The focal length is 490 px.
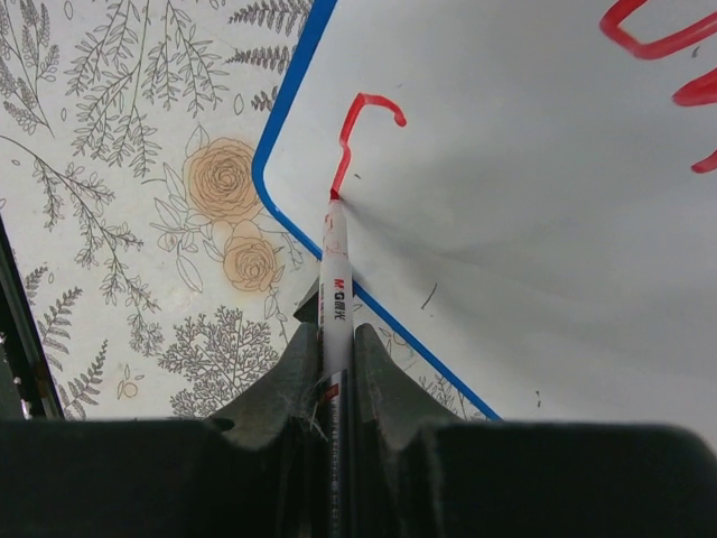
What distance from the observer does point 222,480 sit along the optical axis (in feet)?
0.16

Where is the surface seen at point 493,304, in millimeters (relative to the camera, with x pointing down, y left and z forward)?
(12, -47, 170)

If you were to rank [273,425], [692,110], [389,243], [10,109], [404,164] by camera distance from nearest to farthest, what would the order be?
[273,425]
[692,110]
[404,164]
[389,243]
[10,109]

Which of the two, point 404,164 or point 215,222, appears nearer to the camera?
point 404,164

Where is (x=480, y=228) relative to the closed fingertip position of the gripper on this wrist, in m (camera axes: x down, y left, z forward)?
(-0.033, -0.044, 0.004)

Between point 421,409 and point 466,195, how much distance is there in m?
0.08

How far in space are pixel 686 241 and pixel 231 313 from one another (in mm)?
186

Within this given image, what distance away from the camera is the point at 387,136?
151 mm

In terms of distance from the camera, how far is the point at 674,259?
0.12 metres

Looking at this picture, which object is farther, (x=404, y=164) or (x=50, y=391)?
(x=50, y=391)

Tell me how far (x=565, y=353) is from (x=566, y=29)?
10.3cm

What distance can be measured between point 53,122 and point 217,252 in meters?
0.10

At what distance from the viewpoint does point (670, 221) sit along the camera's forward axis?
0.12 m

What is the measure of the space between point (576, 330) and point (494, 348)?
35 millimetres

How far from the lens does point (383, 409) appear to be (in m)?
0.08

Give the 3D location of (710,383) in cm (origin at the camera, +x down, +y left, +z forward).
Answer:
(3.3, -10.1, 14.1)

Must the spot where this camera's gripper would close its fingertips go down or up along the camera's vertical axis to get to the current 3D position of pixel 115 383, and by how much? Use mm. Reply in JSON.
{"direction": "down", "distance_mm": 38}

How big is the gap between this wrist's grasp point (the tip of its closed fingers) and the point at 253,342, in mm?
102

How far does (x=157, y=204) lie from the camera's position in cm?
23.0

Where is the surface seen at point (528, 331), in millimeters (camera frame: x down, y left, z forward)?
(21, -58, 169)

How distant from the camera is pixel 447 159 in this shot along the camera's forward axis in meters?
0.14

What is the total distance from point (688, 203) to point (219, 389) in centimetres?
20.8

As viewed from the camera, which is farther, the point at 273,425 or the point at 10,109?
the point at 10,109

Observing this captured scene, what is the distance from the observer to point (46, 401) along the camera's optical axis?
9.48 inches

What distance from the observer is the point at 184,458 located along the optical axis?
4.0cm

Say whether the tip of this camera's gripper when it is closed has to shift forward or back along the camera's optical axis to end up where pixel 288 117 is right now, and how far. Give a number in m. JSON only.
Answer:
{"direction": "forward", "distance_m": 0.020}

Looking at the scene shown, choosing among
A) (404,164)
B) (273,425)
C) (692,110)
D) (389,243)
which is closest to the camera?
(273,425)
